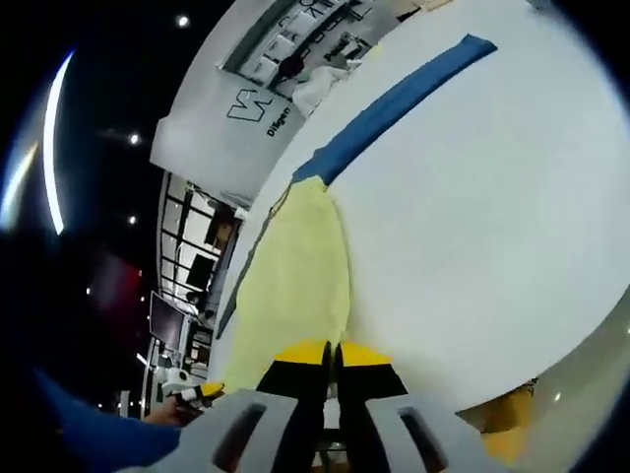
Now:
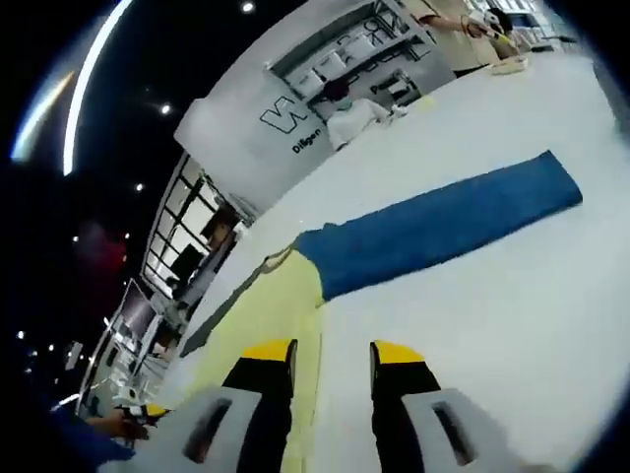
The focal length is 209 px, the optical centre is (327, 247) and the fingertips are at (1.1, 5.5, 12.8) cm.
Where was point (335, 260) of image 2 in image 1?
[328, 161]
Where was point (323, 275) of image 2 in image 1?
[322, 174]
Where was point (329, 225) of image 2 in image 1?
[318, 150]
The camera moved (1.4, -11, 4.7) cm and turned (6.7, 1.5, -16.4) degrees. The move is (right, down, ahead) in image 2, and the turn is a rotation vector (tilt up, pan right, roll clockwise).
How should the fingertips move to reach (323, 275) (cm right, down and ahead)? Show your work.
Same point in image 1: (322, 174)
Lens distortion: small
Without the rotation = (322, 174) rotated by (-6.7, -1.5, 16.4) degrees = (334, 201)
Parallax in y = 201 − 275 = -74 px
Pixels from centre = 201 − 247 = -46 px
Depth = (focal length × move down − pixels from centre × move ahead) ÷ parallax = (209 × (-11) − (-46) × 4.7) ÷ (-74) = (-2299 − (-216.2)) ÷ (-74) = -2082.8 ÷ (-74) = 28.1 cm
Right of the camera = (x − centre x) × depth ÷ focal length = (323 − 327) × 28.1 ÷ 209 = -0.5 cm
Down from the camera = (y − centre y) × depth ÷ focal length = (275 − 247) × 28.1 ÷ 209 = 3.8 cm
From the fingertips = (right, down, depth) − fingertips = (-0.5, 3.8, 28.1) − (1.1, 5.5, 12.8) = (-1.6, -1.7, 15.3) cm
Between the fingers? no
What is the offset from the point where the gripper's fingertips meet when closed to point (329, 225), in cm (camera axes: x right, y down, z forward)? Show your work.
Same point in image 1: (318, 150)
Lens distortion: too large to triangulate
Depth by eye ≈ 38.0 cm
Right of the camera = (x − centre x) × depth ÷ focal length = (329 − 327) × 38.0 ÷ 209 = 0.4 cm
Down from the camera = (y − centre y) × depth ÷ focal length = (225 − 247) × 38.0 ÷ 209 = -4.0 cm
From the fingertips = (right, down, depth) − fingertips = (0.4, -4.0, 38.0) − (1.1, 5.5, 12.8) = (-0.7, -9.5, 25.2) cm
Between the fingers? no
